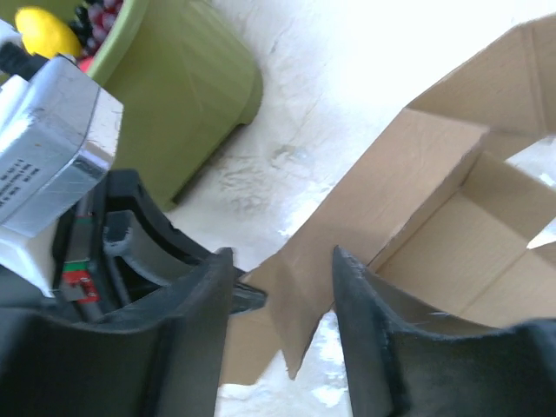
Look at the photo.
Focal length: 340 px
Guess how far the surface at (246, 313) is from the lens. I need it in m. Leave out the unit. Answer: 0.226
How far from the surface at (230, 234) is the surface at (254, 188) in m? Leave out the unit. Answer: 0.054
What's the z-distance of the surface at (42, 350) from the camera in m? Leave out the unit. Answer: 0.037
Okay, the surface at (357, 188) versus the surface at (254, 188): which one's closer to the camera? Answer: surface at (357, 188)
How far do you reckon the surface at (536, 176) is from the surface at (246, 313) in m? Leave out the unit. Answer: 0.213
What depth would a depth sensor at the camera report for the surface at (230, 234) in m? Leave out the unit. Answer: 0.359
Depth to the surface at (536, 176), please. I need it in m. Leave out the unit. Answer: 0.225
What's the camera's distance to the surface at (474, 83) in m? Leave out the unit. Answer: 0.183
